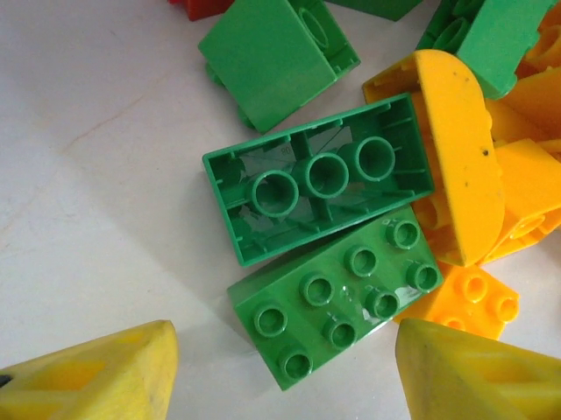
To reach the green lego located at x=312, y=302, which way would the green square brick located at x=489, y=34 need to slide across the image, right or left?
left

If the gripper travels 0.03 meters the way it's pointing, do its fingertips stop short of the point level with the green square brick located at x=489, y=34? Yes or no?
yes

